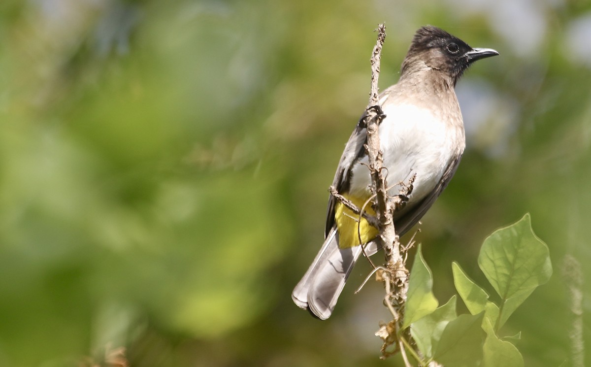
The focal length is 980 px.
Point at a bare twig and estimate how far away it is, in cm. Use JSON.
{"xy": [385, 213], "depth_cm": 47.7}
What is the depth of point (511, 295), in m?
0.390
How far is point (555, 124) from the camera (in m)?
0.692
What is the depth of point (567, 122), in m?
0.686
